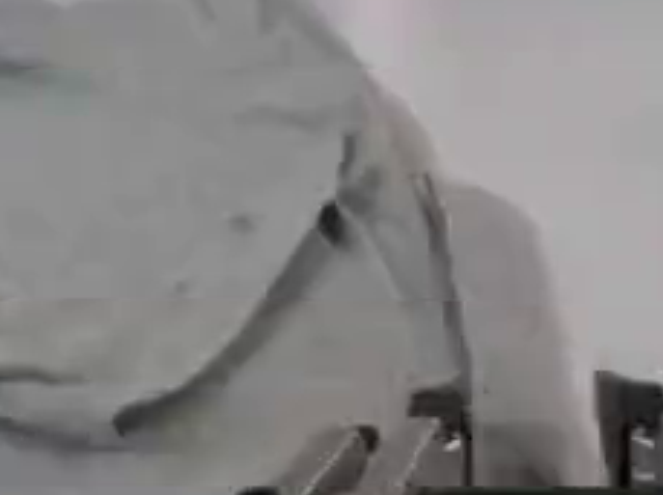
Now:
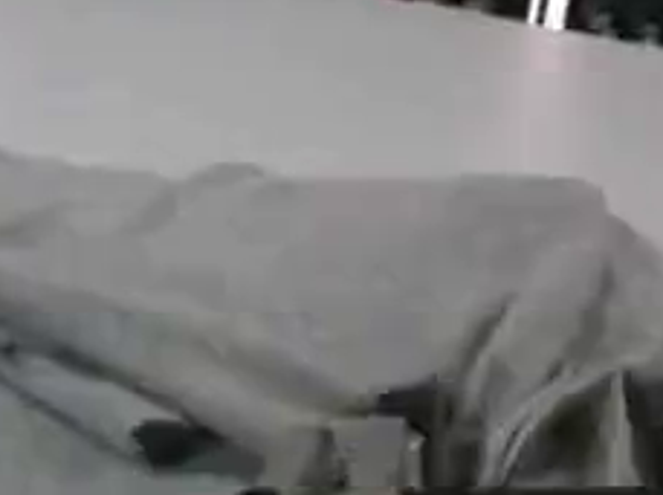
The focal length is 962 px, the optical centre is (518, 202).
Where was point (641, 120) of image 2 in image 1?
[462, 49]
